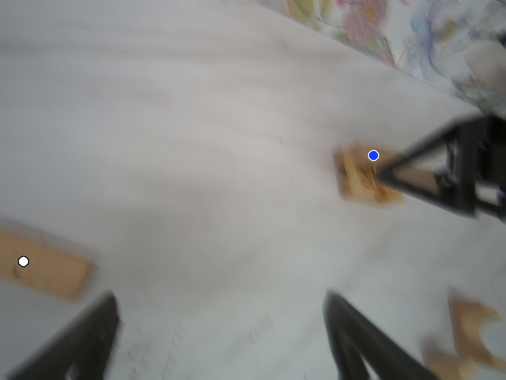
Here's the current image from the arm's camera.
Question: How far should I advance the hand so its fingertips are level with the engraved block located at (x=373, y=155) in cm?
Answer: about 18.4 cm

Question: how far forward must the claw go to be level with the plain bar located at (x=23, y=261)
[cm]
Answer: about 4.6 cm

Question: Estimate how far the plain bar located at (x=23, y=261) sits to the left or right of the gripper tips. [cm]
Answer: left 13.2 cm

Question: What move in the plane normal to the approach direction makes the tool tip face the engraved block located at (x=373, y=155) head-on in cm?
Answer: right 18.7 cm, up 0.0 cm

